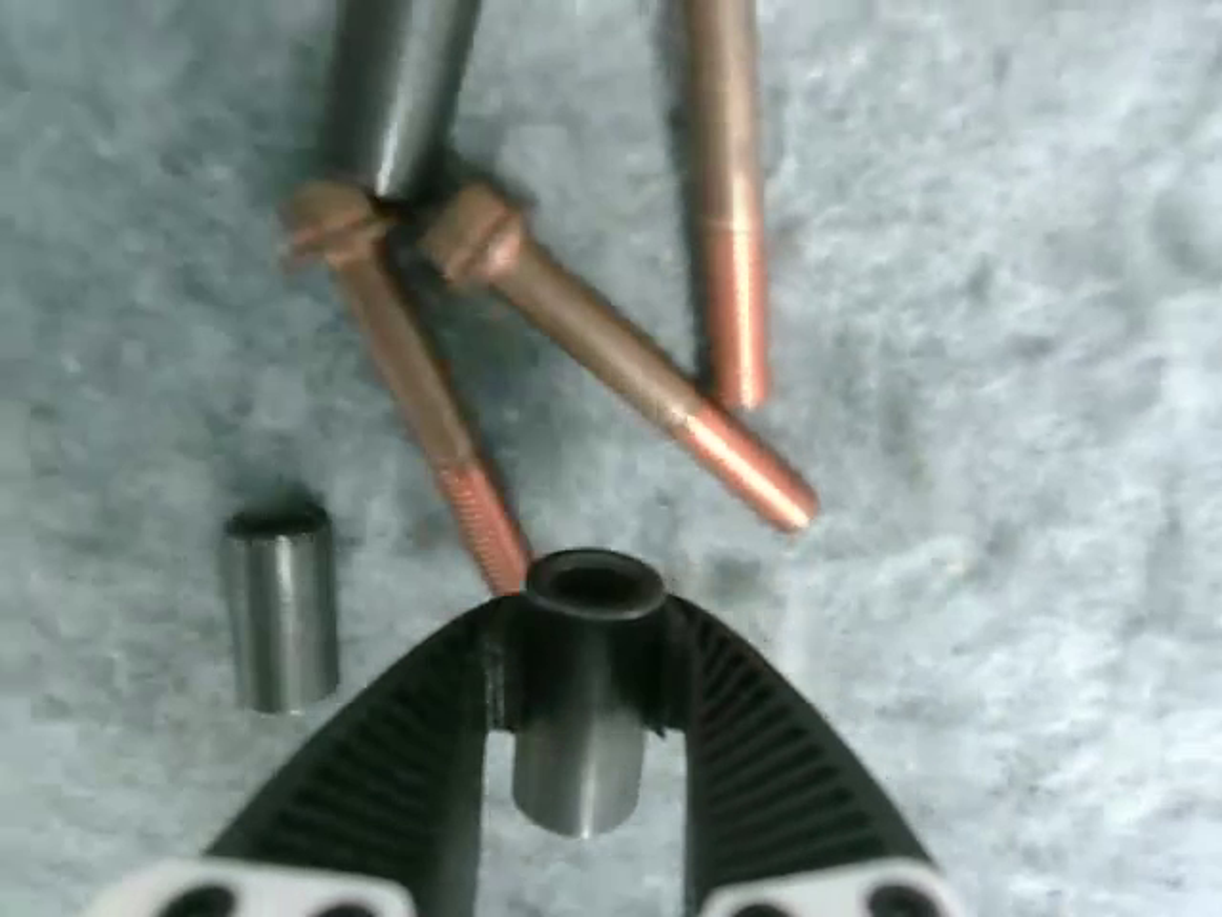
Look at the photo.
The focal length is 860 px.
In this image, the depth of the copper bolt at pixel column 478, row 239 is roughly 12.3 cm.
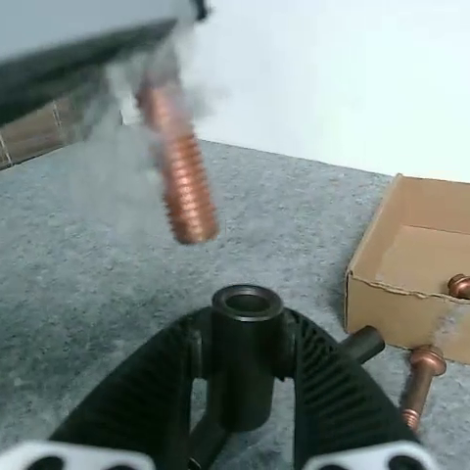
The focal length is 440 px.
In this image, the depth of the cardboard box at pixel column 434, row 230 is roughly 39.1 cm.
